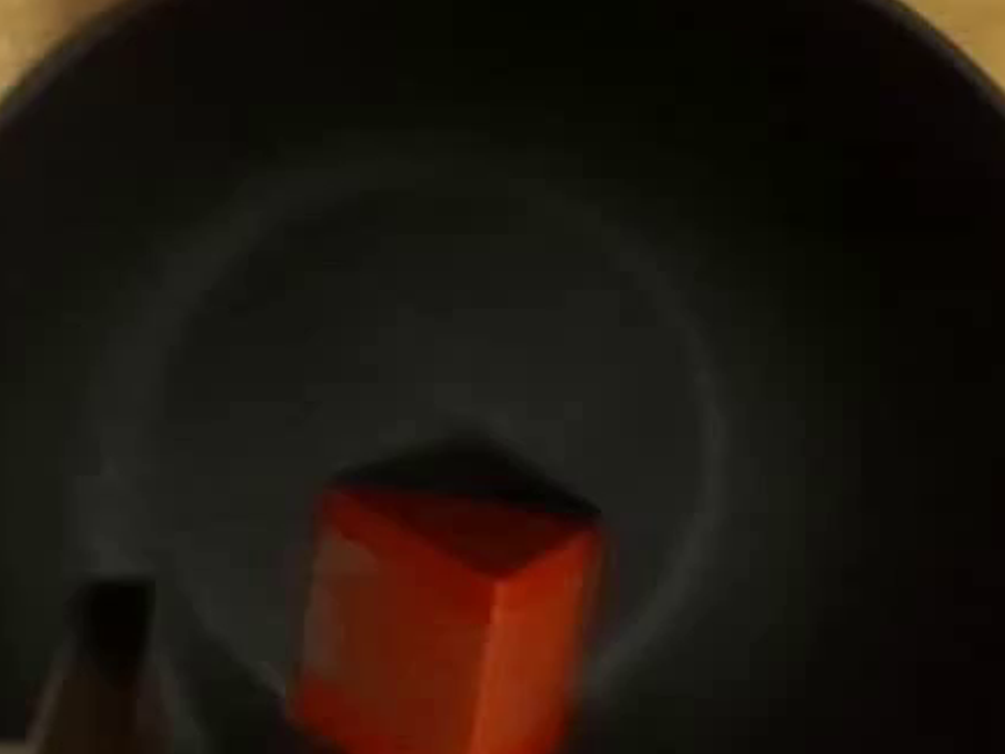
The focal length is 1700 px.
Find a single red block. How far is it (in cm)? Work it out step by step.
Location: (442, 657)
Opposite edges: (305, 644), (576, 685)
Size in pixels = √((576 − 305)² + (685 − 644)²) = 274 px
Actual size ≈ 4.4 cm
Distance from the camera = focal length × actual size ÷ size in pixels = 1700 × 4.4 ÷ 274 = 27.3 cm
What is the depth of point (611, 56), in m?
0.229
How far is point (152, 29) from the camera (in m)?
0.201
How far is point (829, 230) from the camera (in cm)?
24.3
